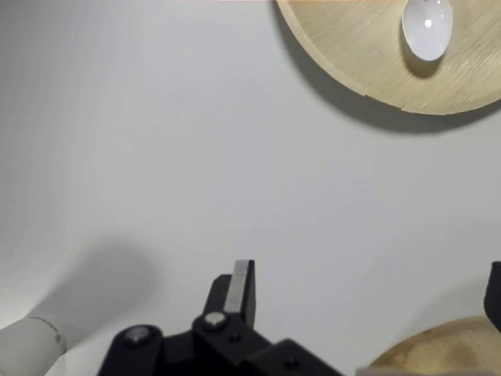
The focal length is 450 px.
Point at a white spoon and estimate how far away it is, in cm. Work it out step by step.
Location: (428, 31)
Opposite edges: (402, 31), (451, 31)
Apparent size = 451 − 402 = 49 px
Actual size ≈ 3.7 cm
Distance = focal length × actual size ÷ apparent size = 450 × 3.7 ÷ 49 = 34.0 cm
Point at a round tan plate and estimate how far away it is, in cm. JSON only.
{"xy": [453, 345], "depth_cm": 42.6}
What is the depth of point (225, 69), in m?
0.38
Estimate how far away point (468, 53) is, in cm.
35.7
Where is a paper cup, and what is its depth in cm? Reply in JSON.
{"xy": [27, 355], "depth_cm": 41.1}
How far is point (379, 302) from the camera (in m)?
0.42
